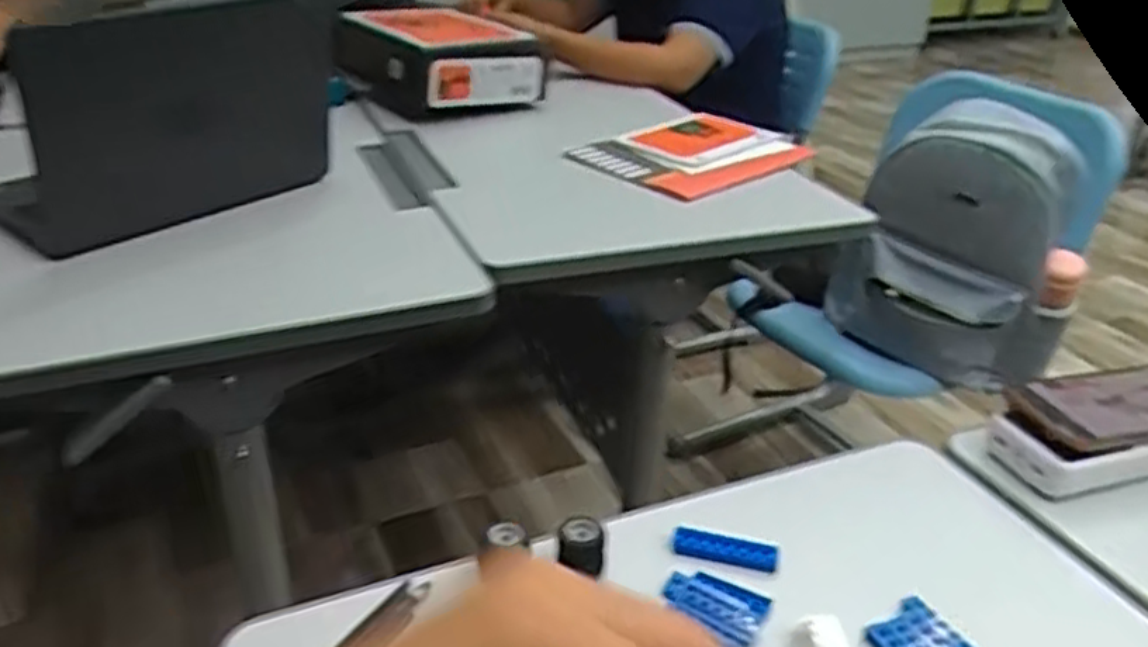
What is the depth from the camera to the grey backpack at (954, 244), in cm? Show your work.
Edges: (1028, 113), (919, 369)
Real size across the line of sight ≈ 38.0 cm
Apparent size = √((1028 - 919)² + (369 - 113)²) = 278 px
Focal length ≈ 910 px
Depth = focal length · real size / apparent size = 910 · 38.0 / 278 = 124.4 cm
